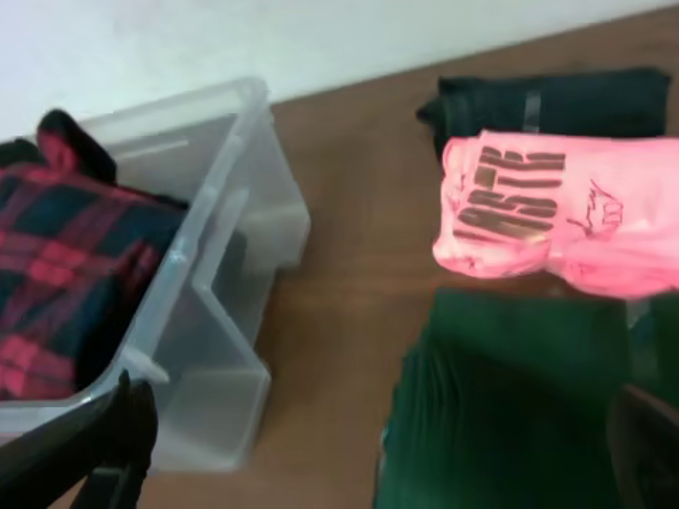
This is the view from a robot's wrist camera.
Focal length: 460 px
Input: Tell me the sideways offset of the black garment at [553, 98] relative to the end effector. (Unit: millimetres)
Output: right by 147 millimetres
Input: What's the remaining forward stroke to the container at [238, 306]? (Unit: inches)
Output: 9.1 inches
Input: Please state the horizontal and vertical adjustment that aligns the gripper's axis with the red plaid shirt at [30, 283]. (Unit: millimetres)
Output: left by 229 millimetres and down by 70 millimetres
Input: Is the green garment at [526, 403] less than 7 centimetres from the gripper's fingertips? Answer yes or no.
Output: no
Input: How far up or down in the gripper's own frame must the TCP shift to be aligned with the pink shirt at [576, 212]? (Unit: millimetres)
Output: down by 33 millimetres
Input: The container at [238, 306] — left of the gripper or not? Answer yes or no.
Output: yes
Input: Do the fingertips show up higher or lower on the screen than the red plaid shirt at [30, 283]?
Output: lower
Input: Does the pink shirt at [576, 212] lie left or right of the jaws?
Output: right
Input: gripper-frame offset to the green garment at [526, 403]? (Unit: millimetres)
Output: right by 74 millimetres, down by 97 millimetres and forward by 110 millimetres
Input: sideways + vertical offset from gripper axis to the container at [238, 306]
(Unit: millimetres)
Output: left by 111 millimetres and down by 112 millimetres
